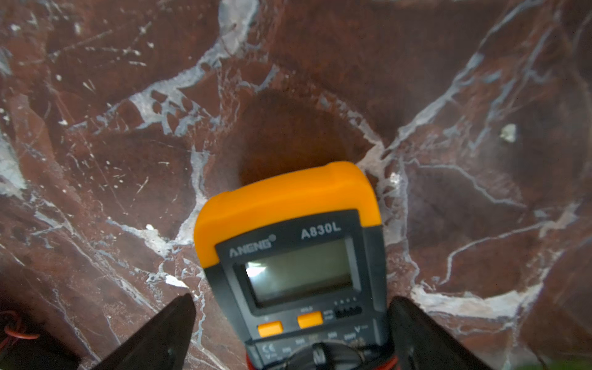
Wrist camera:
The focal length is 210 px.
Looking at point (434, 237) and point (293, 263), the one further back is point (434, 237).
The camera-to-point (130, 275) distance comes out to 15.1 centimeters.
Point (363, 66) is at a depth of 8.1 centimeters.
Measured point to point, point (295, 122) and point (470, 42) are 6.8 centimeters apart.
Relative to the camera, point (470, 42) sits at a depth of 7.4 centimeters.
